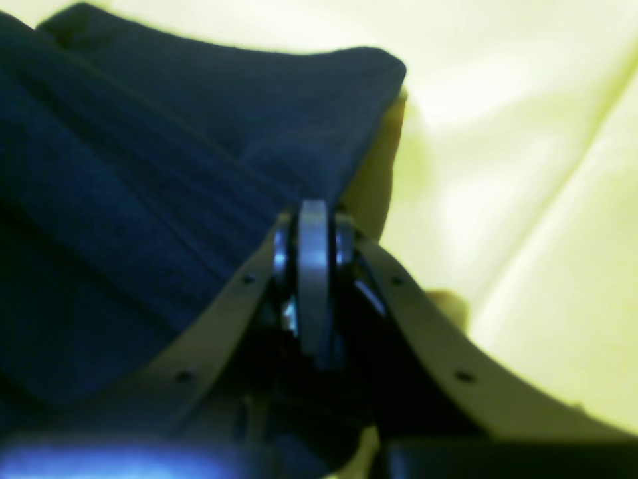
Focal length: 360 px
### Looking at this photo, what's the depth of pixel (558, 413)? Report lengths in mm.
About 49 mm.

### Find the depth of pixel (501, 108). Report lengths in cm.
About 17 cm.

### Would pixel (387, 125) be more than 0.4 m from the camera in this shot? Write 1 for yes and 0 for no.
0

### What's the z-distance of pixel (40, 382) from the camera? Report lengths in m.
About 0.16 m.

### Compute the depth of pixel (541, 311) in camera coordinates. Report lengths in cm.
About 17 cm.

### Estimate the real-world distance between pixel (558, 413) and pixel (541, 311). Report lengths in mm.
About 141 mm.

